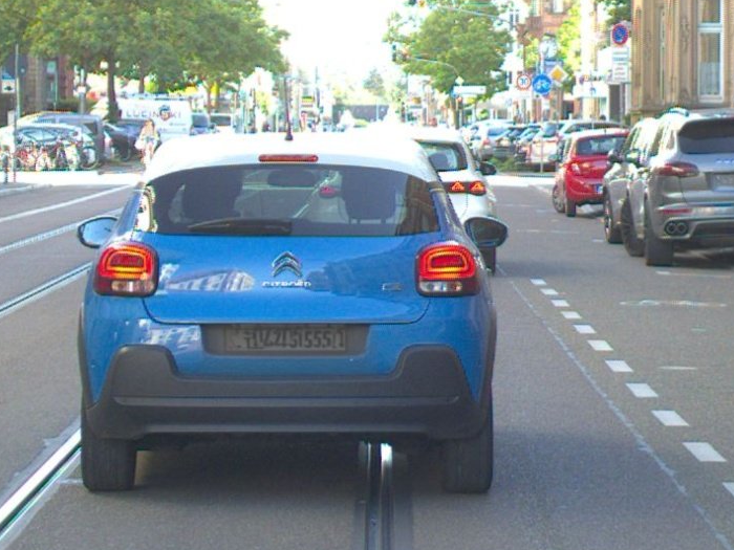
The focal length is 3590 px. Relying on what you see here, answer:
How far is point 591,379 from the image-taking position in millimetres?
21187

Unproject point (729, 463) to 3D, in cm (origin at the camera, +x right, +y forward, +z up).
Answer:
(165, 1639, -85)

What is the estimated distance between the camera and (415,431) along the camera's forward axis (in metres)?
13.9

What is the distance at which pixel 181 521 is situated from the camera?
13.7 meters

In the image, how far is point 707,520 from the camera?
14.0 meters

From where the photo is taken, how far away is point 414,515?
14010 millimetres

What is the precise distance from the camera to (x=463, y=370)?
13941mm

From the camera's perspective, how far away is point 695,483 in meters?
15.5

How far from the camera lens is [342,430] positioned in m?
13.8

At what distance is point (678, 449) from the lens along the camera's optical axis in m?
16.9

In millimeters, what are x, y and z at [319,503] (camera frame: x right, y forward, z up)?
(-190, 14456, -912)

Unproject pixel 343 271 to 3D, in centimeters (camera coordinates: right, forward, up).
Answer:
(-9, 1393, 1)
